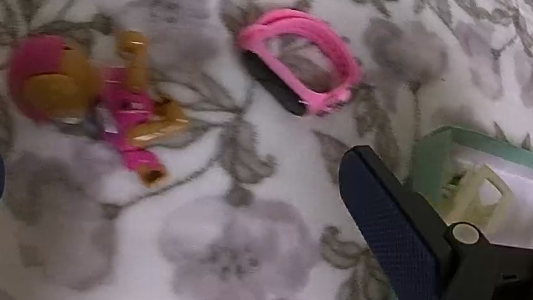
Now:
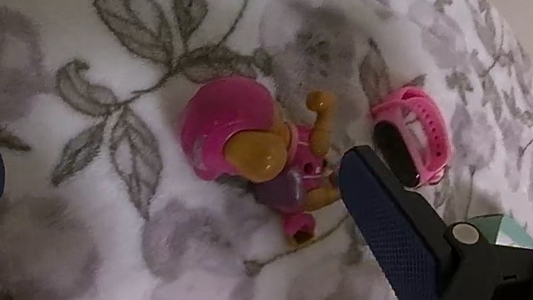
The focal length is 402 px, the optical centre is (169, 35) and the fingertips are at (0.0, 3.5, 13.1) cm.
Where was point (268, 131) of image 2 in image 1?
[54, 73]
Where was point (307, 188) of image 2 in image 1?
[125, 123]
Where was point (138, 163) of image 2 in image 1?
out of view
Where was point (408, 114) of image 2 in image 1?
[287, 39]
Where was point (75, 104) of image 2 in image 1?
out of view
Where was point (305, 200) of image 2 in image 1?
[125, 134]
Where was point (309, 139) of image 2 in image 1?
[121, 77]
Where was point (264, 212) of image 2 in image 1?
[115, 156]
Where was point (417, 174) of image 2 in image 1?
[302, 100]
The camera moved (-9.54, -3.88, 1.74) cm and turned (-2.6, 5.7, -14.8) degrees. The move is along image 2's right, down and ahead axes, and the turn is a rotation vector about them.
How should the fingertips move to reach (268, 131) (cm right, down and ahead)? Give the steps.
Same point in image 1: (54, 73)
Lens distortion: small
Corrected for the turn = (54, 73) rotated by (2.6, -5.7, 14.8) degrees = (6, 19)
Disparity in x = 6 - 268 = -262 px
Pixels from centre = 6 - 169 = -163 px
Depth = (focal length * move right - pixels from centre * move ahead) / disparity = (402 * (-9.54) - (-163) * 1.74) / (-262) = (-3835.08 - (-283.62)) / (-262) = -3551.46 / (-262) = 13.6 cm
Right of the camera ≈ 3.5 cm
Down from the camera ≈ 3.4 cm
From the fingertips = (right, down, depth) - fingertips = (3.5, 3.4, 13.6) - (0.0, 3.5, 13.1) = (3.5, -0.1, 0.5) cm
Between the fingers? maybe
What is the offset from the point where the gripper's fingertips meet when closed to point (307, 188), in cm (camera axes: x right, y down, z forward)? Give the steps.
Same point in image 1: (125, 123)
Lens distortion: large, but it has little effect on this depth
Corrected for the turn = (125, 123) rotated by (2.6, -5.7, 14.8) degrees = (66, 86)
Disparity in x = 66 - 307 = -241 px
Pixels from centre = 66 - 169 = -103 px
Depth = (focal length * move right - pixels from centre * move ahead) / disparity = (402 * (-9.54) - (-103) * 1.74) / (-241) = (-3835.08 - (-179.22)) / (-241) = -3655.86 / (-241) = 15.2 cm
Right of the camera ≈ 5.8 cm
Down from the camera ≈ 6.4 cm
From the fingertips = (right, down, depth) - fingertips = (5.8, 6.4, 15.2) - (0.0, 3.5, 13.1) = (5.8, 2.9, 2.1) cm
Between the fingers? no
